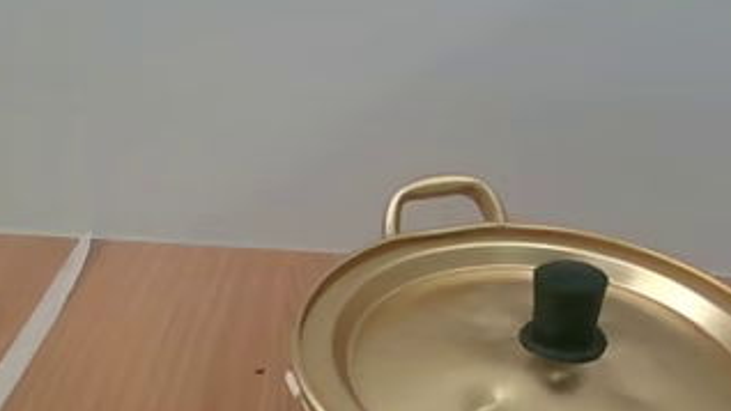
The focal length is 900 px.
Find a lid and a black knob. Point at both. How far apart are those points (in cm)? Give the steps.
Lid: at (460, 368), depth ≈ 28.1 cm
Black knob: at (562, 334), depth ≈ 28.2 cm
Difference across the image ≈ 3.3 cm
Depth difference = 28.2 - 28.1 = 0.1 cm
Distance = √(difference across the image² + depth difference²) = √(3.3² + 0.1²) = 3.3 cm
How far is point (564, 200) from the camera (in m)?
0.492
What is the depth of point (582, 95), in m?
0.462
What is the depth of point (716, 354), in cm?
30.9
